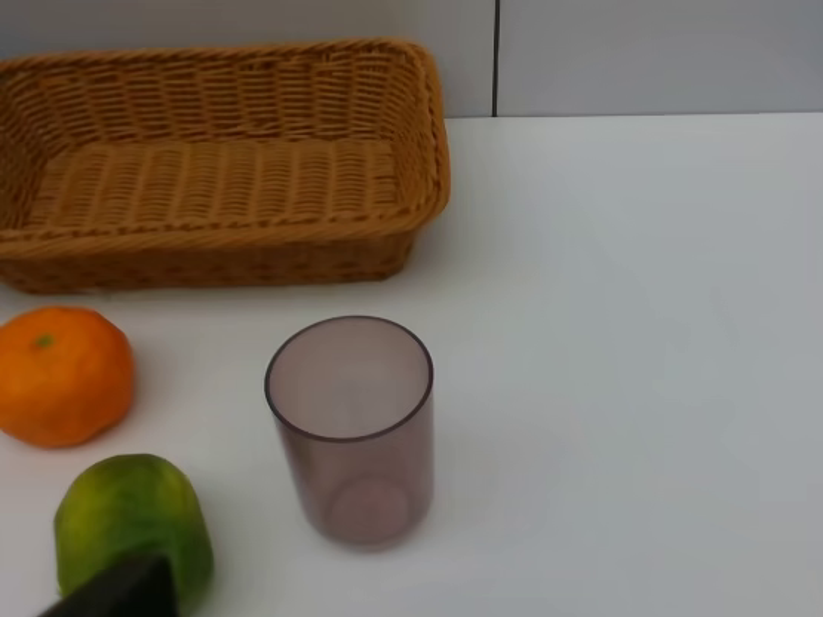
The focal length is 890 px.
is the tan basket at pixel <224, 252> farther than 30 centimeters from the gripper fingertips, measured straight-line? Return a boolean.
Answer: true
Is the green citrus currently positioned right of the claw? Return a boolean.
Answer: false
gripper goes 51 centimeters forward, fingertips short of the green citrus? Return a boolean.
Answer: false
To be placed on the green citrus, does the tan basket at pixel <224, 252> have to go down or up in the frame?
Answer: down
